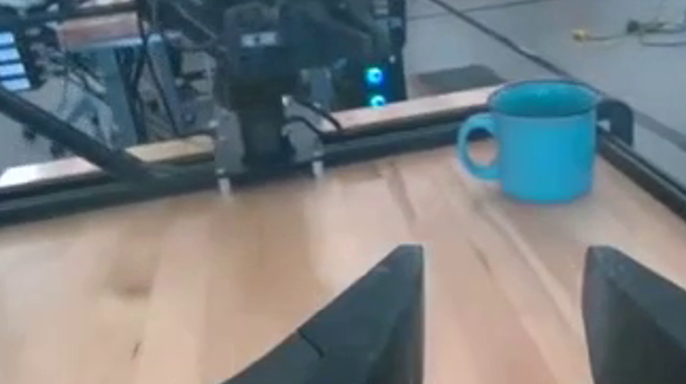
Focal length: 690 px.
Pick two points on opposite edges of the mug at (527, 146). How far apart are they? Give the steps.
True span ~ 12.9 cm
Edge pixels: (527, 81), (527, 202)
Span in the image = 202 - 81 = 121 px
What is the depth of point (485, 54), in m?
3.93
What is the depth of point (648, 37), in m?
4.37
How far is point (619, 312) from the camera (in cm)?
8.9
